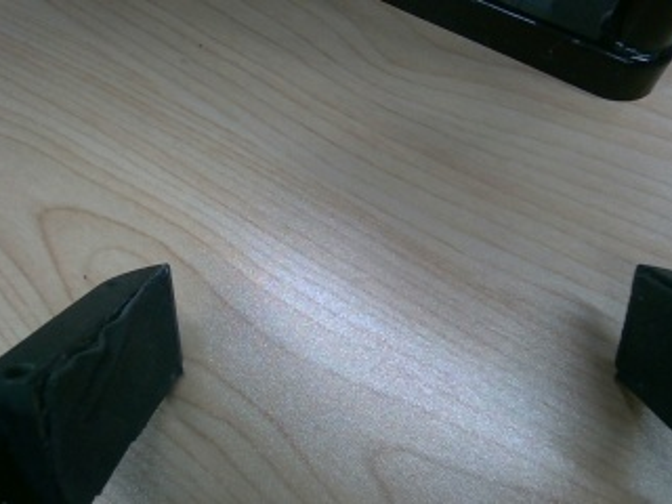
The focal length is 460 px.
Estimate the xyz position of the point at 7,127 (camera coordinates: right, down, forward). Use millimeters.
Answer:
(-91, -35, 131)

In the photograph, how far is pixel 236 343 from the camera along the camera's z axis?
0.324 ft

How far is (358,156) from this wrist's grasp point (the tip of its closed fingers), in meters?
0.034

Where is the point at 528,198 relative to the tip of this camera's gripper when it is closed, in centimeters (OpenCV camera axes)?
(3.4, -2.0, 0.0)

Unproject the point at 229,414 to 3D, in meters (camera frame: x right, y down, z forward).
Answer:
(-0.021, 0.032, 0.092)

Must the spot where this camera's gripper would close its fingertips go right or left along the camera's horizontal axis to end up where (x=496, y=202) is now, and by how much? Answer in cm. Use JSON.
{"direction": "right", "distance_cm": 2.6}

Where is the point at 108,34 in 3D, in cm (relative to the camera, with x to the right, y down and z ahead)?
(-7.2, -6.9, 14.7)

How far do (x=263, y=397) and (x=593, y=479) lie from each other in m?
0.065

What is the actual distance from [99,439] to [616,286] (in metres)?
0.104

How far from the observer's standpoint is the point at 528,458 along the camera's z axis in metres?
0.085

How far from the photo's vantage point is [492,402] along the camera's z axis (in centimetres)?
9.0

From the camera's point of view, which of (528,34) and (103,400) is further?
(528,34)

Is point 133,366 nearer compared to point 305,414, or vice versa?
point 133,366

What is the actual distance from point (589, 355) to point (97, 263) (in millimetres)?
112

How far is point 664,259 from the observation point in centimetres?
10.3

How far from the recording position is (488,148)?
119 millimetres

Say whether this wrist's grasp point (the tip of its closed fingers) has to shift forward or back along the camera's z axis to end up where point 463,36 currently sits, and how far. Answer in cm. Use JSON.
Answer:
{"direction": "forward", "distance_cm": 2.8}

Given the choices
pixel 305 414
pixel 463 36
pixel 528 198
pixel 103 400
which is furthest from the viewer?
pixel 463 36

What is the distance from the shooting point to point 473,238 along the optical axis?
0.107 m

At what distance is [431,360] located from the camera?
0.311 ft

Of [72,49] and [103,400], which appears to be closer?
[103,400]

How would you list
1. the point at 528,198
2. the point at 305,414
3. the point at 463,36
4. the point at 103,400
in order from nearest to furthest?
the point at 103,400
the point at 305,414
the point at 528,198
the point at 463,36

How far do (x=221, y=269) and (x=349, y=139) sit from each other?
48 mm

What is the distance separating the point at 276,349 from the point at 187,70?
9.0 cm

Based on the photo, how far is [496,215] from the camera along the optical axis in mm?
110

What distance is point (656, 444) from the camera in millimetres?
85

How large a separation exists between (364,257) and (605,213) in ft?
0.200
